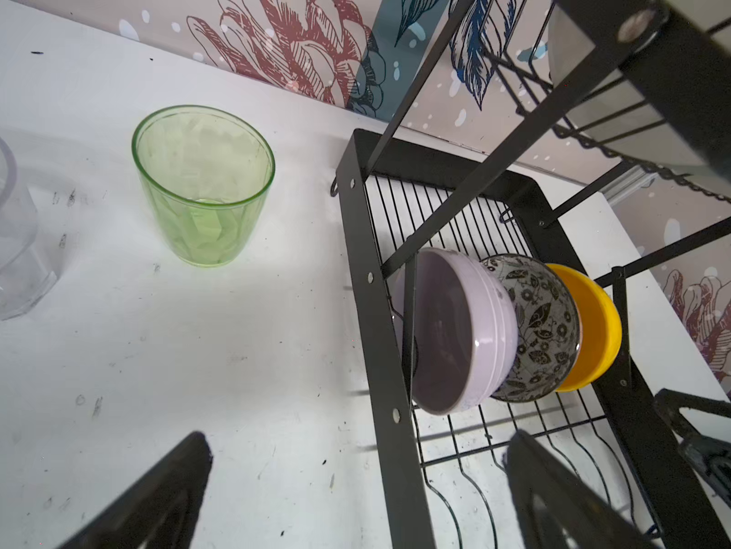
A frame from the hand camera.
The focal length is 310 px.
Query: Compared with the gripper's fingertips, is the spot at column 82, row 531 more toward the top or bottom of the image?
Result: bottom
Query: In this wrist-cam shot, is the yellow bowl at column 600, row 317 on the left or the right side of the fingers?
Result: right
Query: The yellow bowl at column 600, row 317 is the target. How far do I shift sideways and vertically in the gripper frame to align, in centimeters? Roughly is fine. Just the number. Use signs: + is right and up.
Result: (20, -6)
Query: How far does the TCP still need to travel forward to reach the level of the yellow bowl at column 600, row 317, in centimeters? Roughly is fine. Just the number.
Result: 14
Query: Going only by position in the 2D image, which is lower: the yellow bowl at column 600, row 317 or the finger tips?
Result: the finger tips
